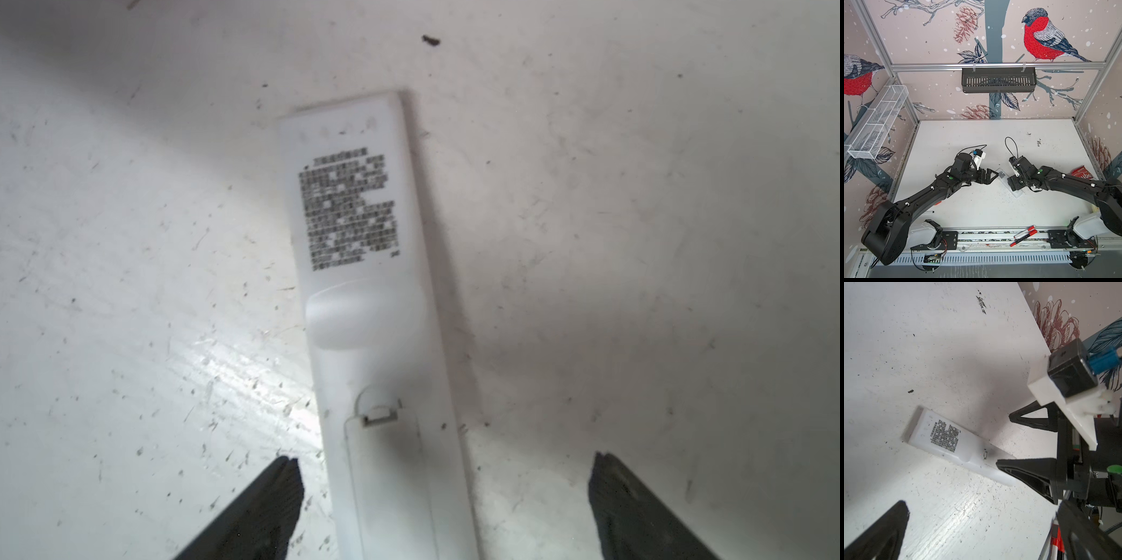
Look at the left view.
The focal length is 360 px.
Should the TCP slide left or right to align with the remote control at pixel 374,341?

Left

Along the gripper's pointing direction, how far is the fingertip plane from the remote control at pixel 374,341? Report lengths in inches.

Approx. 1.6 inches

